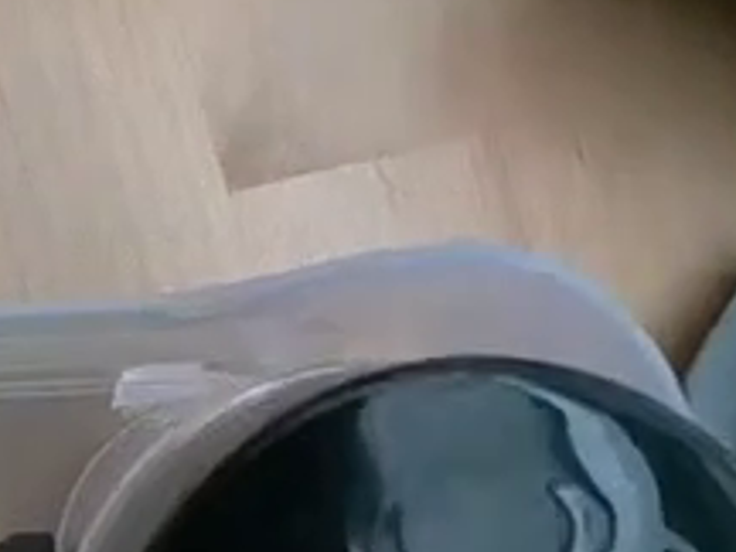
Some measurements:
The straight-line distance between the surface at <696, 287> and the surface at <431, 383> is 13.4 cm.
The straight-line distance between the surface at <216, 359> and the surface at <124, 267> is 2.0 cm.
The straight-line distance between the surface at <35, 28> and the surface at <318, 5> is 4.5 cm.
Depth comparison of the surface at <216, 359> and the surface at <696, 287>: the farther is the surface at <696, 287>.
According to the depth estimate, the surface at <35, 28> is 16.9 cm from the camera.
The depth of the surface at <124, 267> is 16.9 cm.
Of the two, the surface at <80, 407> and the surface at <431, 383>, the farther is the surface at <80, 407>.
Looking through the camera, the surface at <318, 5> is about 18.4 cm away.
